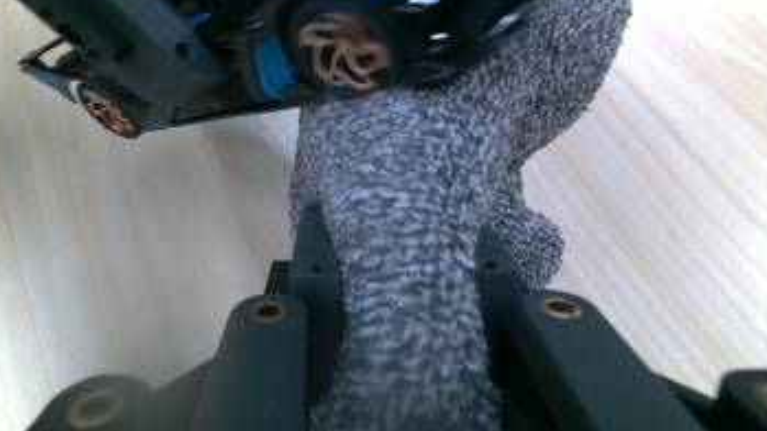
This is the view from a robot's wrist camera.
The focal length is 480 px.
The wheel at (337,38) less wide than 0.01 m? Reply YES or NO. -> NO
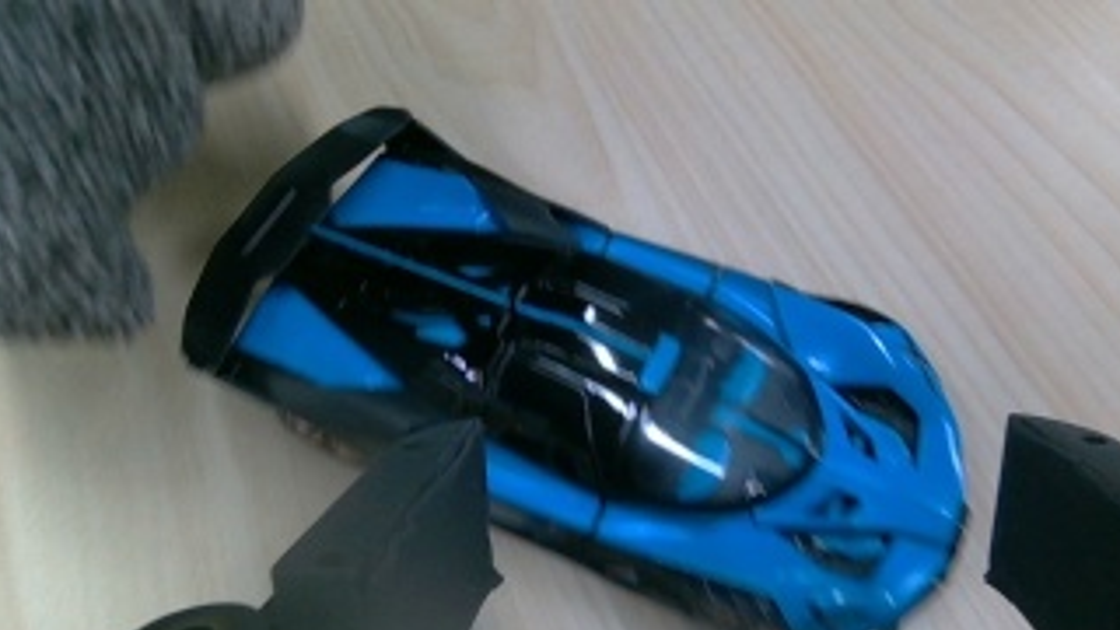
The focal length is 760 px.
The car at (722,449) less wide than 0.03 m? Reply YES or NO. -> NO
